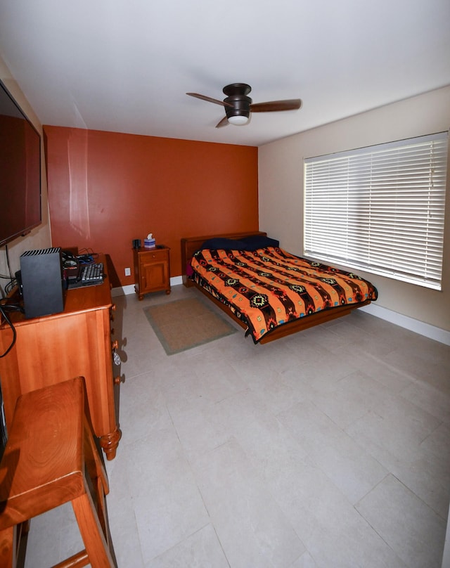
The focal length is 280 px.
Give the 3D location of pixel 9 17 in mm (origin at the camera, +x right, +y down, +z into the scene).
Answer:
(-1196, -1477, 1566)

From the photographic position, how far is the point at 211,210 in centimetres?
486

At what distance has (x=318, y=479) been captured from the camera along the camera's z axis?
149 centimetres

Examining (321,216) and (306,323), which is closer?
(306,323)

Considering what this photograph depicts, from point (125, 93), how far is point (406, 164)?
2897 mm

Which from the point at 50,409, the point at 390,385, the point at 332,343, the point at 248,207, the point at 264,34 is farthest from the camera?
the point at 248,207

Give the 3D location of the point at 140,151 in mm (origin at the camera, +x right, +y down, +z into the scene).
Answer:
(-1218, -1922, 4094)

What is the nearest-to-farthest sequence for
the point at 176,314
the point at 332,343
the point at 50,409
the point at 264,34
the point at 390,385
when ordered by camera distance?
the point at 50,409 → the point at 264,34 → the point at 390,385 → the point at 332,343 → the point at 176,314

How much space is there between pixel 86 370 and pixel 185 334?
1.60 metres

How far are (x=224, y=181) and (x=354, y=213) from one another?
227cm

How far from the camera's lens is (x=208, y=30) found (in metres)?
1.71

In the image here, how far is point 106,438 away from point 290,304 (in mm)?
1796

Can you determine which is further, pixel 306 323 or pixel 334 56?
pixel 306 323

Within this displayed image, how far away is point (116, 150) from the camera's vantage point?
3924mm

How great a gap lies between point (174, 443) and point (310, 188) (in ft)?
12.6

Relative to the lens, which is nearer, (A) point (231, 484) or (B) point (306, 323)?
(A) point (231, 484)

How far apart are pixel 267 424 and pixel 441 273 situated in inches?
91.9

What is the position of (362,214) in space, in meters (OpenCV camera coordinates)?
(1.71, -0.87, 3.52)

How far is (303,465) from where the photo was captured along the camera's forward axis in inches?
61.6

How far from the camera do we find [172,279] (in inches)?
185

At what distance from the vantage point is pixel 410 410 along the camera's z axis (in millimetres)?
1942

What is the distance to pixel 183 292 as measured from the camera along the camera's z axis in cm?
440

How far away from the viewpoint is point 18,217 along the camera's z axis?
1.63 meters
